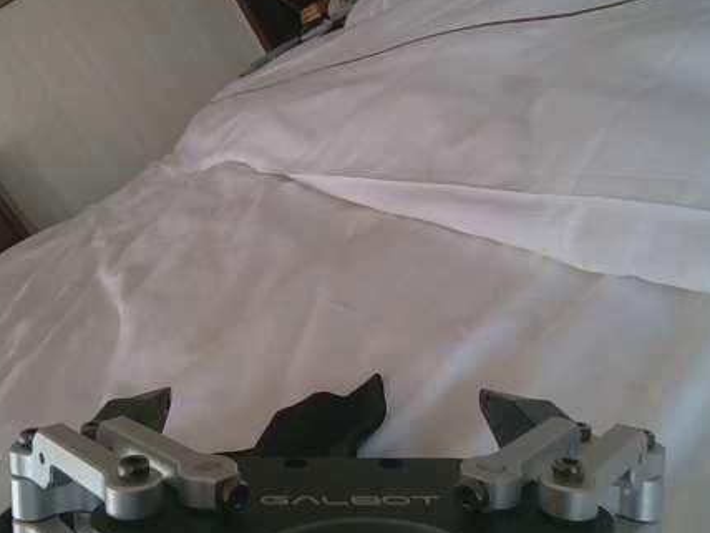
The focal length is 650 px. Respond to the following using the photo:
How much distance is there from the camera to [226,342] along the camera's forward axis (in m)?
0.43

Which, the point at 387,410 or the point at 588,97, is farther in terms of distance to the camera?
the point at 588,97

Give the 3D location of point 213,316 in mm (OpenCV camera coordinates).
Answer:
(-110, 39, 499)

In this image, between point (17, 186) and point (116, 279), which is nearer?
point (116, 279)

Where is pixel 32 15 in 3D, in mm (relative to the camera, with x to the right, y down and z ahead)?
(-1532, -1193, 2925)

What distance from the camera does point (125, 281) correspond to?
0.69 meters

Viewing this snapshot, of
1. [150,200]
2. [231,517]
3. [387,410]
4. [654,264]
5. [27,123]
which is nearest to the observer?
[231,517]

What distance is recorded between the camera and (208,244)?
634mm

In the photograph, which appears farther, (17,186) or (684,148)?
(17,186)

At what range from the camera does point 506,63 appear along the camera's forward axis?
1.602ft

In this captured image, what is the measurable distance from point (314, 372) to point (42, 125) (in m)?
3.16

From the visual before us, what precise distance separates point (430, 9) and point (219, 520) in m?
0.72

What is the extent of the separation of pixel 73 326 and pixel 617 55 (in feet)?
1.83

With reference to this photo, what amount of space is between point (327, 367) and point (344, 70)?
0.48 meters

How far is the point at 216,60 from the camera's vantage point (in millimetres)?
3347

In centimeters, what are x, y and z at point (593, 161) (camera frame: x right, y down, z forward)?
(11.3, -5.0, 32.0)

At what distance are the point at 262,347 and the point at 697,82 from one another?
0.883 feet

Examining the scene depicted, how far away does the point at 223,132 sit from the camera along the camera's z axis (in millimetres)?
976

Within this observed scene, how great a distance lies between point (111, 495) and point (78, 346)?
531 millimetres

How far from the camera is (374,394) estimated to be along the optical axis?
30.9cm

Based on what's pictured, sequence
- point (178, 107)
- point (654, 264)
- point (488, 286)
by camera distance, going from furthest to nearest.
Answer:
1. point (178, 107)
2. point (488, 286)
3. point (654, 264)

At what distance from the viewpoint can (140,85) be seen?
3203mm

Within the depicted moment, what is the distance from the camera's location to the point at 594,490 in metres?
0.12
